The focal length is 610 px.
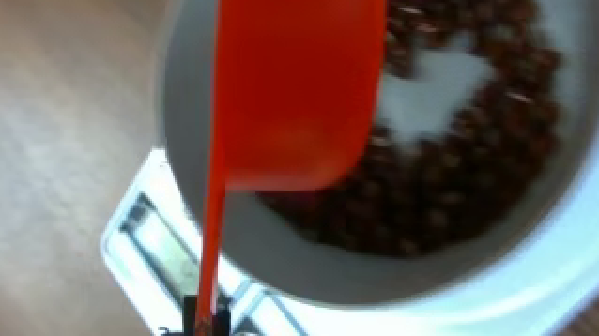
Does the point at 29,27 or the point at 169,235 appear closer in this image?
the point at 169,235

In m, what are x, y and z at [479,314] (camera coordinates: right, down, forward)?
(0.051, 0.042, 0.184)

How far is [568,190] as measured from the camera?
0.130 meters

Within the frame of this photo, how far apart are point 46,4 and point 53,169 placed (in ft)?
0.323

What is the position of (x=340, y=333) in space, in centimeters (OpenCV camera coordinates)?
(1.3, 5.7, 21.6)

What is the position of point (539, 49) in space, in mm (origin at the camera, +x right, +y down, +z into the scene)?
(64, -32, 172)

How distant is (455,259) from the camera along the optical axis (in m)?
0.163

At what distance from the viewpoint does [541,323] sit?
0.188m

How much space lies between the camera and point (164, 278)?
261mm

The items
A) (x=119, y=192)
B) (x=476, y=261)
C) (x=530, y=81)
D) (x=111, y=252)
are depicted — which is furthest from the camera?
(x=119, y=192)

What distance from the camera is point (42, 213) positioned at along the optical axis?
32.6 cm

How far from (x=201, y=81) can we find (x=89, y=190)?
150 mm

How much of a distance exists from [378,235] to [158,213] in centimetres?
11.6

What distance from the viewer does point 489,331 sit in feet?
0.632

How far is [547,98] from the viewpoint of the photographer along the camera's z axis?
0.559 feet

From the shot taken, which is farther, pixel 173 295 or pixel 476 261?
pixel 173 295

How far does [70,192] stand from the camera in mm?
317

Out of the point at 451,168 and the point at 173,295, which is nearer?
the point at 451,168

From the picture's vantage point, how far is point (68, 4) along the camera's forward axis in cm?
32.9

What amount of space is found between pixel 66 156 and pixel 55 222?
0.036 metres

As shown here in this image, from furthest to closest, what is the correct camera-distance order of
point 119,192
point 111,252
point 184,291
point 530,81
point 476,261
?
1. point 119,192
2. point 111,252
3. point 184,291
4. point 530,81
5. point 476,261

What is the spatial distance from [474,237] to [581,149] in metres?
0.039

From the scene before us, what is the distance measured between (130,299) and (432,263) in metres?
0.175
